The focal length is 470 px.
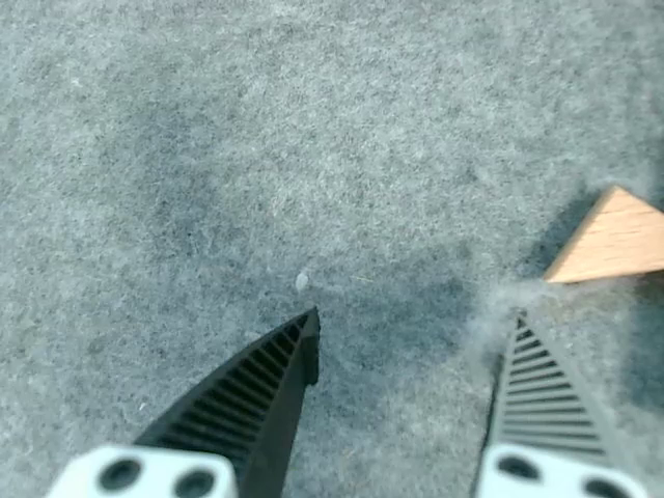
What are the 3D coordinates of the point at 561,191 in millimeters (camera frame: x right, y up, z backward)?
(67, 17, -138)

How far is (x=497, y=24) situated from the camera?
0.15 m

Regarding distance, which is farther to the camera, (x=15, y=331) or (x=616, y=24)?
(x=15, y=331)

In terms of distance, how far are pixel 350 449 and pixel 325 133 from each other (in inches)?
3.98

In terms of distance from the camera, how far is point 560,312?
0.13m

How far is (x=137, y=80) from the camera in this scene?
0.611 feet

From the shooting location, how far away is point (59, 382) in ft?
0.55

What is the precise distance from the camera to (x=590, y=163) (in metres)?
0.14

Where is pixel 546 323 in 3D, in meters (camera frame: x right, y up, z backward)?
(0.060, -0.021, -0.132)

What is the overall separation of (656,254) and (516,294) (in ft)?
0.12

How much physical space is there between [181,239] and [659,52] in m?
0.16

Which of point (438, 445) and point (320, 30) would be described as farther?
point (320, 30)

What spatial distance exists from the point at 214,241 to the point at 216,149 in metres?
0.03

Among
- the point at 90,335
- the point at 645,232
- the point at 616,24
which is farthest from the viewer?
the point at 90,335

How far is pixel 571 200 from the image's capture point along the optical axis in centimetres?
13.7

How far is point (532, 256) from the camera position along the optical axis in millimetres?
136

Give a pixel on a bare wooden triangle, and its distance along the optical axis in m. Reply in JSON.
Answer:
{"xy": [612, 239], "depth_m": 0.124}

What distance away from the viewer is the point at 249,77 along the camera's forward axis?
0.568ft
